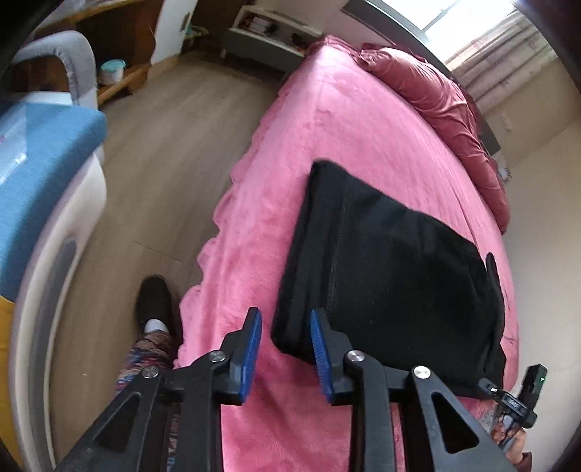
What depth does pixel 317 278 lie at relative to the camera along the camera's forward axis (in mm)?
174

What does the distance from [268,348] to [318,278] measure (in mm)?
66

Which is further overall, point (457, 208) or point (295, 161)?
point (457, 208)

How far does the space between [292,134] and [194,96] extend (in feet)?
3.156

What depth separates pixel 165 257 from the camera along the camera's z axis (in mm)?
572

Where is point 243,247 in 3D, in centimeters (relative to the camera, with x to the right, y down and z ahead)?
(-3.6, -0.5, 19.0)

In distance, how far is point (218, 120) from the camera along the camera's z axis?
84.5cm

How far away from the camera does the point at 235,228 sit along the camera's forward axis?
0.214 metres

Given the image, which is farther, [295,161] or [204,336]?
[295,161]

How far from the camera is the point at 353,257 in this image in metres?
0.198

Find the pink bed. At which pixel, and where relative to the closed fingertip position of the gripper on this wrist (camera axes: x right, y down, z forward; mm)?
(345, 126), offset (100, -247, 190)

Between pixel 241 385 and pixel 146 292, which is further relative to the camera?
pixel 146 292

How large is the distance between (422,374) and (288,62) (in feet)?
5.152

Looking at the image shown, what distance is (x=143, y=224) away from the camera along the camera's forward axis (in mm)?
570

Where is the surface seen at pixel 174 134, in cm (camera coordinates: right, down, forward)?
(-44.5, -47.7, 71.9)

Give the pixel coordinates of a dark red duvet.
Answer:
(436, 97)

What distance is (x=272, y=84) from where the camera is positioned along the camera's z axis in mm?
1155

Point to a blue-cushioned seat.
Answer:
[36,164]

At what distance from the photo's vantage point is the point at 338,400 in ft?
0.208

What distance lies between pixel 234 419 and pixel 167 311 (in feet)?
1.433
